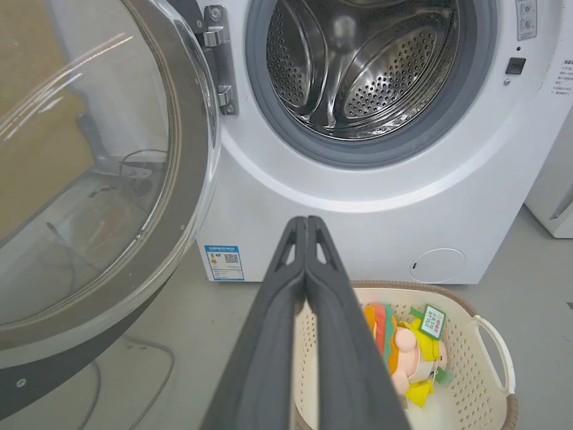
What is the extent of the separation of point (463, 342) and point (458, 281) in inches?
8.22

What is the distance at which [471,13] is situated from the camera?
354 mm

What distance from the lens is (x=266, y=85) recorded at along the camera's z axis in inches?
17.08

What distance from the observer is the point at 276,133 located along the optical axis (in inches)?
19.00

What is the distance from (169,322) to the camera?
664 millimetres

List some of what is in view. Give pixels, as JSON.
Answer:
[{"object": "washing machine door", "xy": [46, 178]}]

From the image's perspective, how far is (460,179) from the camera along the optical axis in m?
0.477

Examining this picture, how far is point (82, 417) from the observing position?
526mm

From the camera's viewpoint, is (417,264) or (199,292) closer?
(417,264)

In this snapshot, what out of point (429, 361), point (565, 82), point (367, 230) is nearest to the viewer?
point (565, 82)

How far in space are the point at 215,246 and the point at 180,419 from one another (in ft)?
0.984

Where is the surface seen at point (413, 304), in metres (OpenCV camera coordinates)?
(0.224, 0.159, 0.516)

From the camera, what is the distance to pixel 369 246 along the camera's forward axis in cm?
58.9

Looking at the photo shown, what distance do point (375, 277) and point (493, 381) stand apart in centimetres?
28.9

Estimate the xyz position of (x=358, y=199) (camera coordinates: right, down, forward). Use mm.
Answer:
(130, -29, 538)

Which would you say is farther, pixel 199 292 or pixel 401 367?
pixel 199 292

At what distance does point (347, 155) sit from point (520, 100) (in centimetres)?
27.1

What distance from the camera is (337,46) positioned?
0.717m
